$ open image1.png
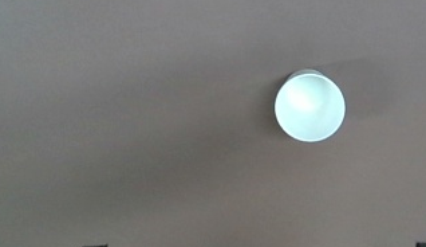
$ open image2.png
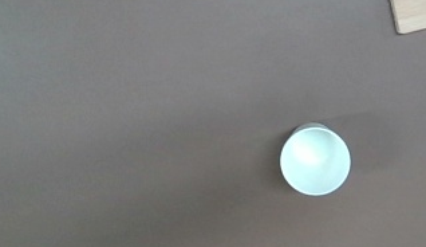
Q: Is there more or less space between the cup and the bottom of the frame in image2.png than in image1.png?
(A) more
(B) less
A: (B) less
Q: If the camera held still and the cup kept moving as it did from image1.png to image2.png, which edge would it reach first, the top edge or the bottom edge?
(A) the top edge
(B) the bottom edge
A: (B) the bottom edge
